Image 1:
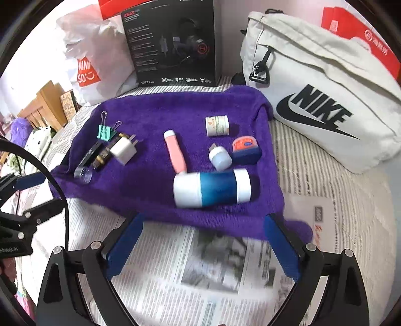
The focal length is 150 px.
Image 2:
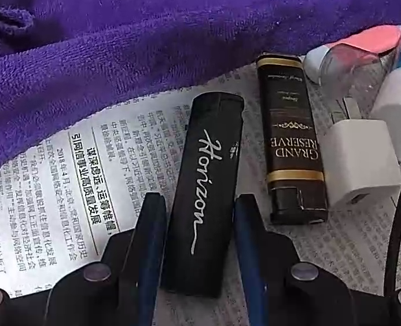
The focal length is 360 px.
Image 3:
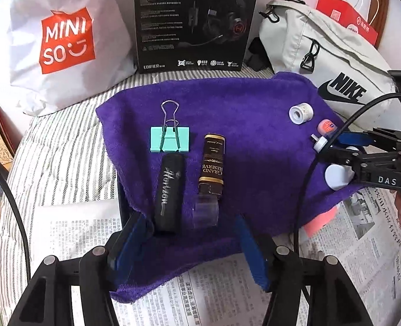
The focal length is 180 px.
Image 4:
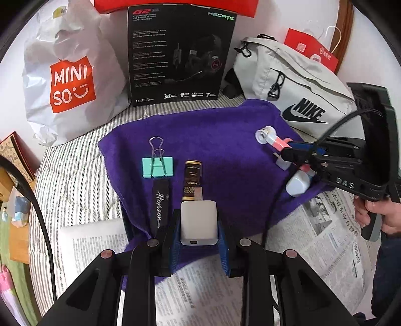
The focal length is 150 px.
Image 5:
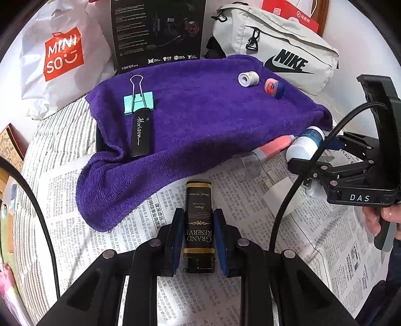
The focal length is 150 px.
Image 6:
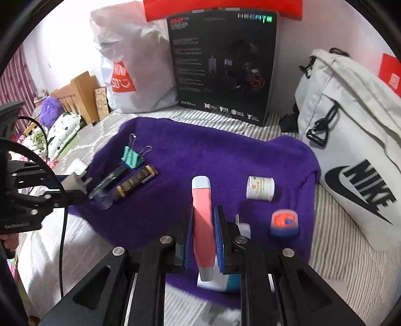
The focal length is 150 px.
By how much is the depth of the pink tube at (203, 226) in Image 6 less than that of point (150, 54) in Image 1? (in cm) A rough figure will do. 16
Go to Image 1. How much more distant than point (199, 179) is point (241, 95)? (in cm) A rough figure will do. 8
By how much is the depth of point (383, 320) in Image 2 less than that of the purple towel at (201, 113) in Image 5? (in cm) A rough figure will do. 12
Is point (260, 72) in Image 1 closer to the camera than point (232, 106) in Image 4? yep
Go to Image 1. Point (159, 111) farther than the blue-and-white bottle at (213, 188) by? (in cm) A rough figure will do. 12
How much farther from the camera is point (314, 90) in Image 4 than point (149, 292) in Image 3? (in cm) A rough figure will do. 14
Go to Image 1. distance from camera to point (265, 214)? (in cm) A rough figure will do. 13
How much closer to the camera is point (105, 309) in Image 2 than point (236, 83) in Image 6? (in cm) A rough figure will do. 18
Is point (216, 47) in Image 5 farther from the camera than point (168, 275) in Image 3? yep
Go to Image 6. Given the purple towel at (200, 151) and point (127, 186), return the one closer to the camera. point (127, 186)
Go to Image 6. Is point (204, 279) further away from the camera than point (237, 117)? nope
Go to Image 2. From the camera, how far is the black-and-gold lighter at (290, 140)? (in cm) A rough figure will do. 14
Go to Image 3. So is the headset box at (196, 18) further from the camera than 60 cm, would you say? nope
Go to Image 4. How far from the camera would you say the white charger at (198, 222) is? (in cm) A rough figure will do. 10
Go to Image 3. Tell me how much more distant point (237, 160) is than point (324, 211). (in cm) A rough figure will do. 5
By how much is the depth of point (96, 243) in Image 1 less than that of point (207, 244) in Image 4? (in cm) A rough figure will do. 4
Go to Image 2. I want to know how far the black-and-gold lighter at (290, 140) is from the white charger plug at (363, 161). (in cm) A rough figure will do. 3
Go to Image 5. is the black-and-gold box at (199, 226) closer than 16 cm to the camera yep
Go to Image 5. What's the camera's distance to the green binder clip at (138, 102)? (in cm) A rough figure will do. 18
